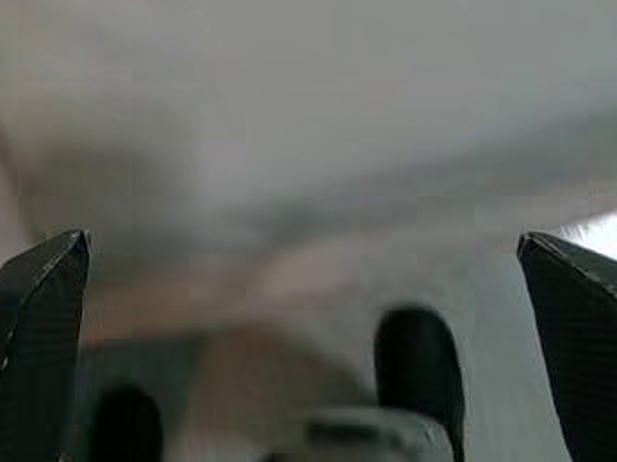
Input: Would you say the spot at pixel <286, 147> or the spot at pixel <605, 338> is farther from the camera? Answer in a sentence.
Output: Between the spot at pixel <605, 338> and the spot at pixel <286, 147>, the one that lies farther from the camera is the spot at pixel <286, 147>.
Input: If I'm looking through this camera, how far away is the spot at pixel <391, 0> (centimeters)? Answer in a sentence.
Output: The camera is separated from the spot at pixel <391, 0> by 24.5 centimetres.
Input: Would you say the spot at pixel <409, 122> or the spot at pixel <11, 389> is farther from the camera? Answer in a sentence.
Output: Between the spot at pixel <409, 122> and the spot at pixel <11, 389>, the one lying at greater depth is the spot at pixel <409, 122>.
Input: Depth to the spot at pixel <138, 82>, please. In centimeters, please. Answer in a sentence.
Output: The range from the camera to the spot at pixel <138, 82> is 24.9 centimetres.
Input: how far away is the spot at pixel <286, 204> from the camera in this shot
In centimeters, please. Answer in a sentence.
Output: From where the picture was taken, the spot at pixel <286, 204> is about 25.1 centimetres away.
